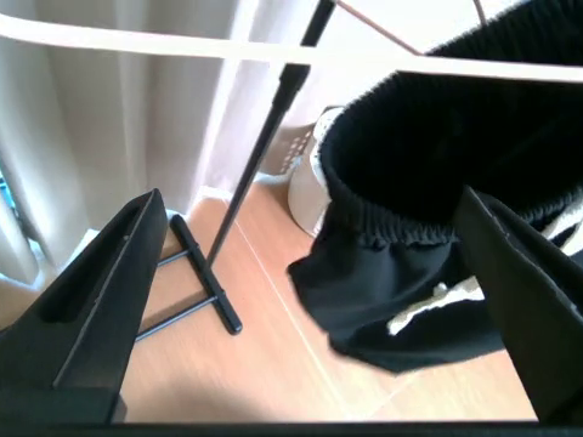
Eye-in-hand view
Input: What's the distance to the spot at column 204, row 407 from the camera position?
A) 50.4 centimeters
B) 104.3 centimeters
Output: B
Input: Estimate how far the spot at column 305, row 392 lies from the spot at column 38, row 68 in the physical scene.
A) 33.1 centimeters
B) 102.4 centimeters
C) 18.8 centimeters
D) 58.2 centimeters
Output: B
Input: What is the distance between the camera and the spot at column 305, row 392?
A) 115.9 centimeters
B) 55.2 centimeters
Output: A
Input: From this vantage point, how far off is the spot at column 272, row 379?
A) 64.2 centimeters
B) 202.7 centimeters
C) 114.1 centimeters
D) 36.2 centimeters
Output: C
